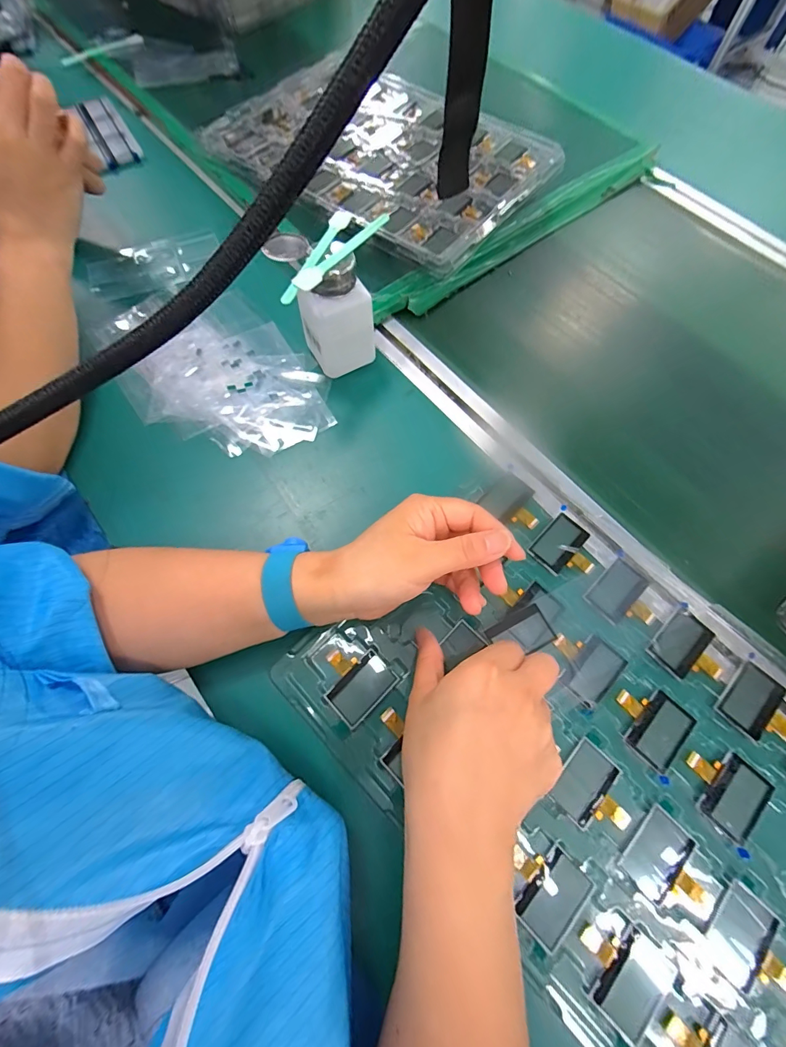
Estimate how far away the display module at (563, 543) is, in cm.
32.3
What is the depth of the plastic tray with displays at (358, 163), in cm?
48.1
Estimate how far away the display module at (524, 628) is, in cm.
29.7
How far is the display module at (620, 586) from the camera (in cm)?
31.0
